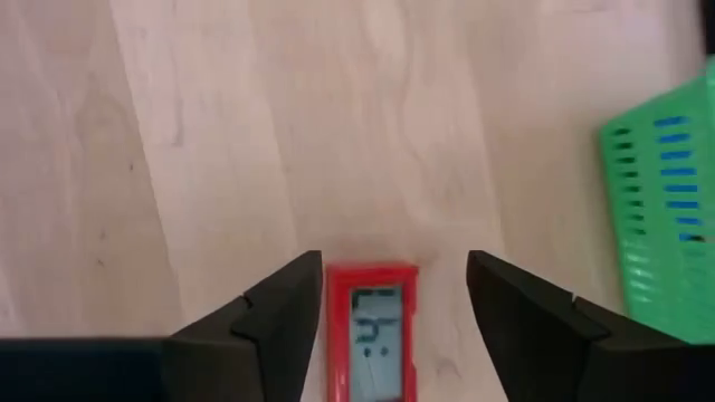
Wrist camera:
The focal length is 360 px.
the green basket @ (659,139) left-right relation to gripper: Right.
forward end effector travel left to the green basket: 0.053 m.
Gripper-view vertical move to the red timer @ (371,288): Down.
the red timer lateral offset from jaws: Left by 0.006 m.
camera depth of the red timer: 0.143 m.
